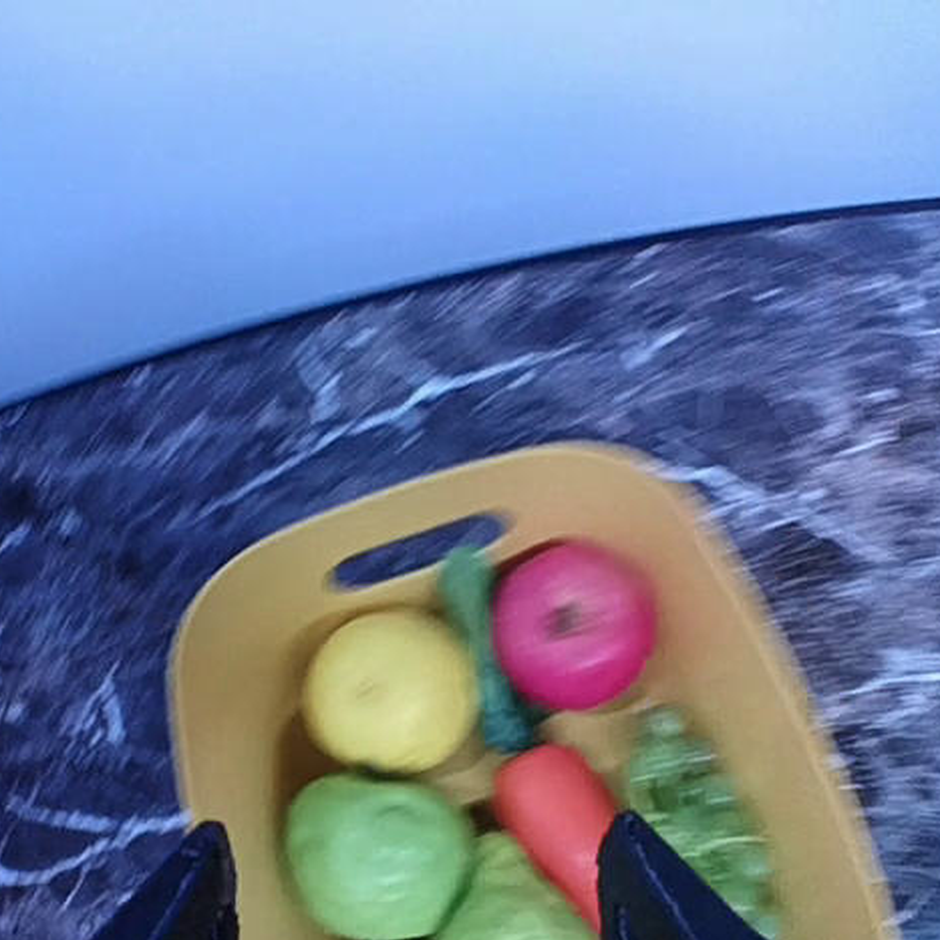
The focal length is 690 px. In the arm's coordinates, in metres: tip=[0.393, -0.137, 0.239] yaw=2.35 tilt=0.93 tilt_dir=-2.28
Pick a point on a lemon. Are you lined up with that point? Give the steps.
Lemon: at (391, 693)
Going straight down, the gripper lands at: (470, 842)
Offset right in the picture ≈ -0.029 m
Offset up in the picture ≈ 0.061 m
Picture right, in the arm's axes = (cos(yaw), sin(yaw)) = (cos(2.35), sin(2.35)) = (-0.703, 0.711)
Picture up, in the arm's axes = (-sin(yaw), cos(yaw)) = (-0.711, -0.703)
Move = offset right × picture right + offset up × picture up = -0.029 × (-0.703, 0.711) + 0.061 × (-0.711, -0.703) = (-0.023, -0.064) m
Target = tip + move = (0.393, -0.137) + (-0.023, -0.064) = (0.370, -0.201) m
Length of the move = √((-0.023)² + (-0.064)²) = 0.068 m
Lined up (within 0.02 m)? 0.068 ≥ 0.02, so no
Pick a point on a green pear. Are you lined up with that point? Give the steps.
Green pear: at (512, 920)
Going straight down, the gripper lands at: (470, 842)
Offset right in the picture ≈ 0.016 m
Offset up in the picture ≈ -0.032 m
Picture right, in the arm's axes = (cos(yaw), sin(yaw)) = (cos(2.35), sin(2.35)) = (-0.703, 0.711)
Picture up, in the arm's axes = (-sin(yaw), cos(yaw)) = (-0.711, -0.703)
Move = offset right × picture right + offset up × picture up = 0.016 × (-0.703, 0.711) + (-0.032) × (-0.711, -0.703) = (0.012, 0.034) m
Target = tip + move = (0.393, -0.137) + (0.012, 0.034) = (0.405, -0.103) m
Length of the move = √(0.012² + 0.034²) = 0.036 m
Lined up (within 0.02 m)? 0.036 ≥ 0.02, so no
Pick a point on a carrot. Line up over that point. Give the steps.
Carrot: at (552, 804)
Going straight down, the gripper lands at: (470, 842)
Offset right in the picture ≈ 0.035 m
Offset up in the picture ≈ 0.015 m
Picture right, in the arm's axes = (cos(yaw), sin(yaw)) = (cos(2.35), sin(2.35)) = (-0.703, 0.711)
Picture up, in the arm's axes = (-sin(yaw), cos(yaw)) = (-0.711, -0.703)
Move = offset right × picture right + offset up × picture up = 0.035 × (-0.703, 0.711) + 0.015 × (-0.711, -0.703) = (-0.035, 0.014) m
Target = tip + move = (0.393, -0.137) + (-0.035, 0.014) = (0.358, -0.123) m
Length of the move = √((-0.035)² + 0.014²) = 0.038 m
Lined up to begin with (within 0.02 m)? 0.038 ≥ 0.02, so no
